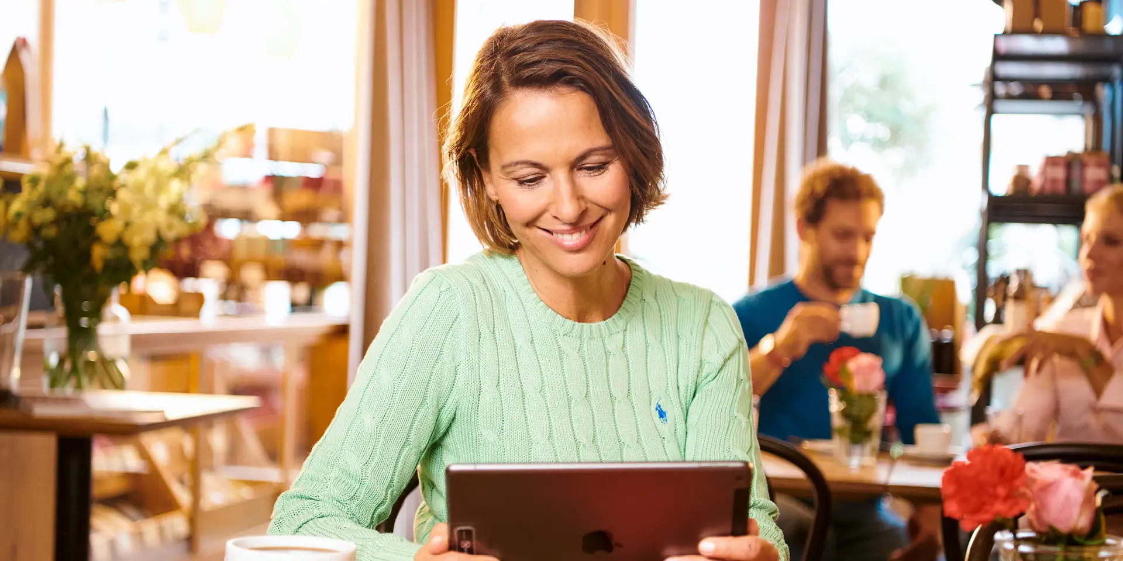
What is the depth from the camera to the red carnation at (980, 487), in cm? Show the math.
Edge pixels: (940, 487), (1027, 487)
Real span parallel to the image plane: about 7.9 cm
Span in pixels = 1027 - 940 = 87 px
Focal length: about 1140 px
Distance from the camera = focal length * real span / span in pixels = 1140 * 7.9 / 87 = 103.5 cm
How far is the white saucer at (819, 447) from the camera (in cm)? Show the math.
Edge pixels: (799, 445), (835, 448)
Real span parallel to the image plane: about 7.6 cm
Span in pixels = sqrt((835 - 799)^2 + (448 - 445)^2) = 36 px
Distance from the camera = focal length * real span / span in pixels = 1140 * 7.6 / 36 = 240.7 cm
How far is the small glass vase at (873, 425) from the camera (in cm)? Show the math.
Edge pixels: (841, 390), (841, 463)
Real span parallel to the image plane: about 14.5 cm
Span in pixels = 463 - 390 = 73 px
Distance from the camera = focal length * real span / span in pixels = 1140 * 14.5 / 73 = 226.4 cm
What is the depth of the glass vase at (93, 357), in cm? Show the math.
Edge pixels: (115, 287), (114, 389)
Real span parallel to the image plane: about 23.2 cm
Span in pixels = sqrt((115 - 114)^2 + (389 - 287)^2) = 102 px
Distance from the camera = focal length * real span / span in pixels = 1140 * 23.2 / 102 = 259.3 cm
